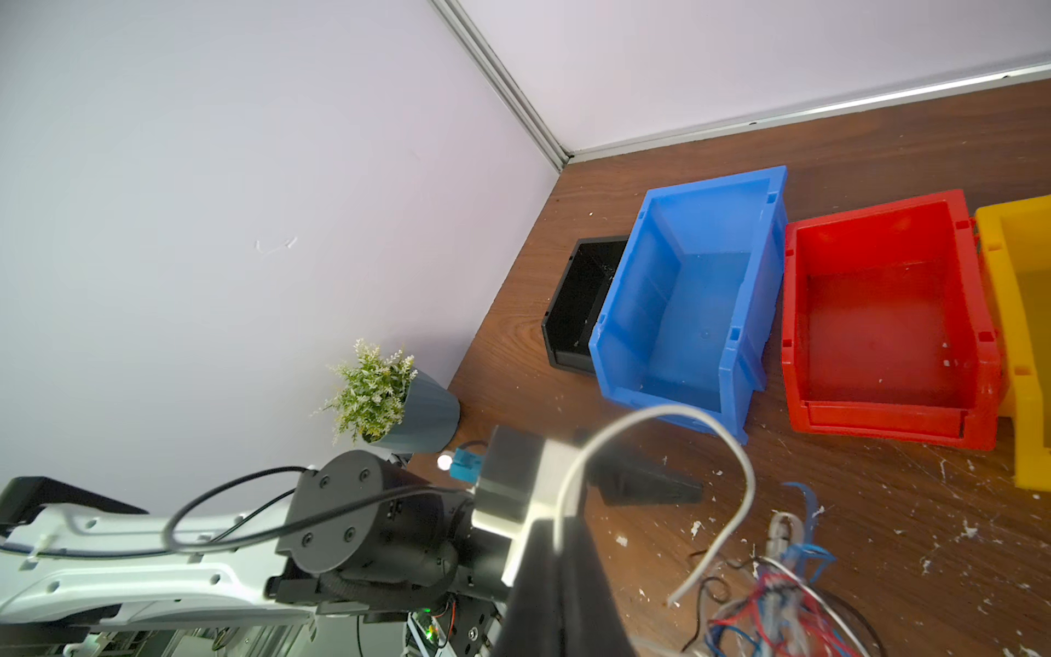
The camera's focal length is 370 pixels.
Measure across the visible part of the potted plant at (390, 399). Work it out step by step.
Physical size: about 19.7 cm
Edge pixels: (343, 388), (459, 416)
Apparent size = sqrt((459 - 343)^2 + (416 - 388)^2) = 119 px
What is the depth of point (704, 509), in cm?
37.0
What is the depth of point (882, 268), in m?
0.367
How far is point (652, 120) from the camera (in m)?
0.662
